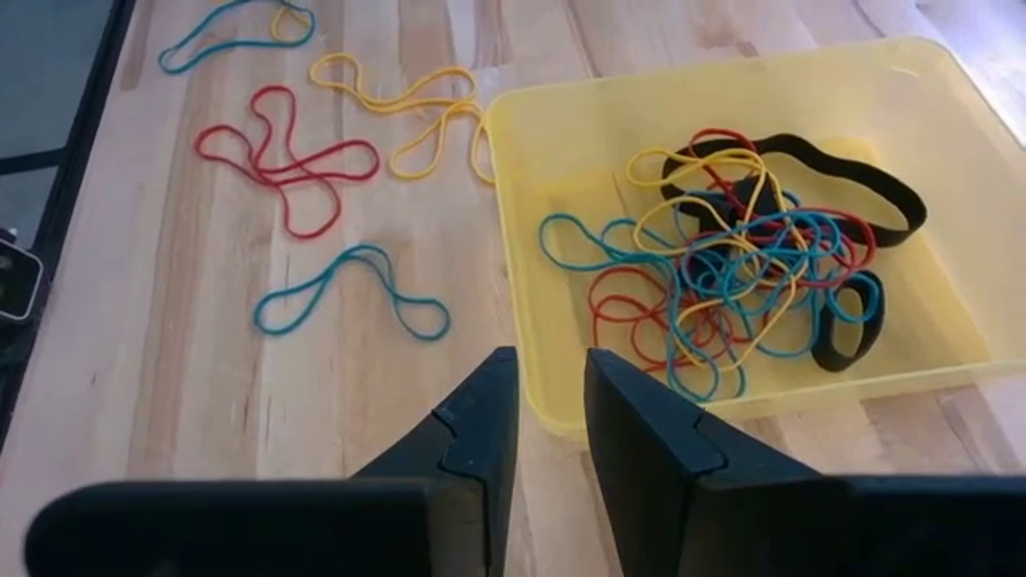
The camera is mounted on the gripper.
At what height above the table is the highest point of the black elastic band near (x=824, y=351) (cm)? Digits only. 2.3
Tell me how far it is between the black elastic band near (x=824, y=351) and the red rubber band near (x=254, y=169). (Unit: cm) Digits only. 36.6
